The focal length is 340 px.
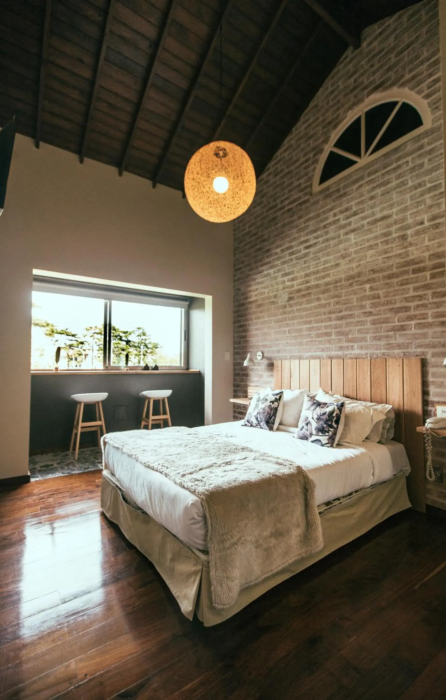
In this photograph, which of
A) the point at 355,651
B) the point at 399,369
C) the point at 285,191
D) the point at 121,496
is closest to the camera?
the point at 355,651

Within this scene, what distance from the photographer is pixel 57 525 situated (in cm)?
254

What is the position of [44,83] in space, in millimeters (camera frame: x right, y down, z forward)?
(-1803, -2697, 3395)

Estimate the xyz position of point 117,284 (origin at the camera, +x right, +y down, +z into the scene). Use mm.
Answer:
(-1376, -857, 4395)

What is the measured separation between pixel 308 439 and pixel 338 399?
1.74 feet

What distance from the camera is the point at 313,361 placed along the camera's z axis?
148 inches

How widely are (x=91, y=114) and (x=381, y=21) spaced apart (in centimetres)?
310

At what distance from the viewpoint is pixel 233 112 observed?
4207 mm

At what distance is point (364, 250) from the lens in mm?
3338

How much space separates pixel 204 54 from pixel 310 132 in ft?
4.76

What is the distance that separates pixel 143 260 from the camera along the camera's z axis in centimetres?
448

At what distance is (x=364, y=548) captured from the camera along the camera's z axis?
224 cm

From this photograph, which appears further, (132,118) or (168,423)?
(168,423)

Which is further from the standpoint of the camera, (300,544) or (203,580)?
(300,544)

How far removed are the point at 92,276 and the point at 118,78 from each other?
211 cm

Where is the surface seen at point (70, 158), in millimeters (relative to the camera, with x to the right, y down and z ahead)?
(-1821, -2288, 4004)

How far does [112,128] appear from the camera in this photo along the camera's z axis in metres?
3.98

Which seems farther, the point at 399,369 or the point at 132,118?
the point at 132,118

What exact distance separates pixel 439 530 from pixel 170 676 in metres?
2.14

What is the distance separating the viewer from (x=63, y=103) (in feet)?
11.9

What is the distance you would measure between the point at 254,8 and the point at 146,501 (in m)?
4.60

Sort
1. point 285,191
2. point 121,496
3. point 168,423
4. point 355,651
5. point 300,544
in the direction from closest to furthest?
point 355,651 < point 300,544 < point 121,496 < point 285,191 < point 168,423

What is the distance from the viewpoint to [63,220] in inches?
154
